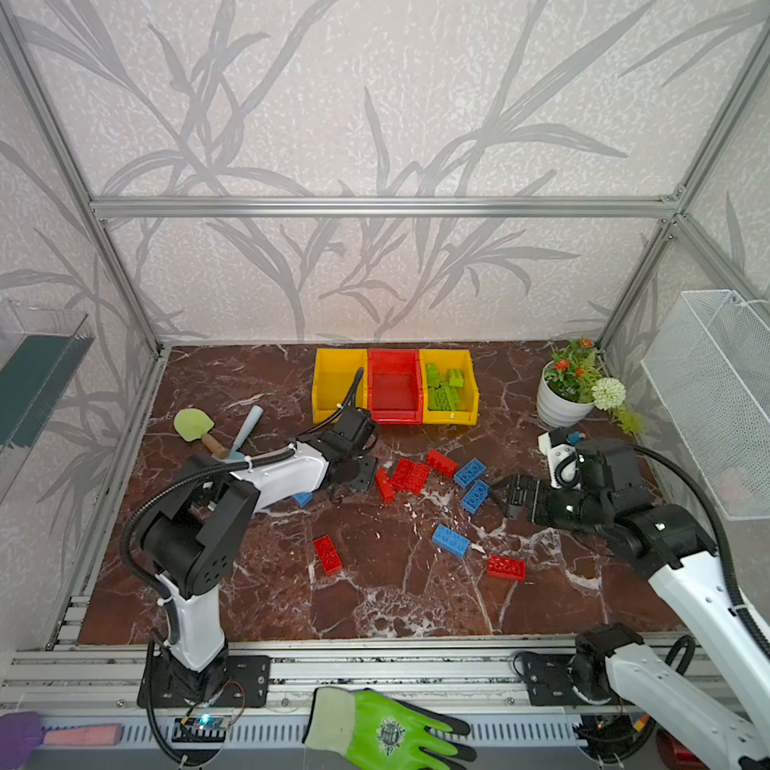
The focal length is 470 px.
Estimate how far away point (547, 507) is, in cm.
67.4
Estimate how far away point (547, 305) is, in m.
1.20
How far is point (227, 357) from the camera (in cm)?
120.7
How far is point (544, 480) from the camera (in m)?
0.67
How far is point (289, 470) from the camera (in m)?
0.62
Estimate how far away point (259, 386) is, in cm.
115.0
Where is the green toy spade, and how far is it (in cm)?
(190, 423), 107.2 cm
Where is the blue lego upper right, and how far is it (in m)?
(464, 476), 0.966 m
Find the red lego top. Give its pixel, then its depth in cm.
(437, 461), 98.6 cm
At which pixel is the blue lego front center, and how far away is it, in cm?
(450, 540), 88.6 cm
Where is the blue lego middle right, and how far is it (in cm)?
(474, 499), 93.4 cm
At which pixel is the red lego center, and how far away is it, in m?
(409, 475), 0.968 m
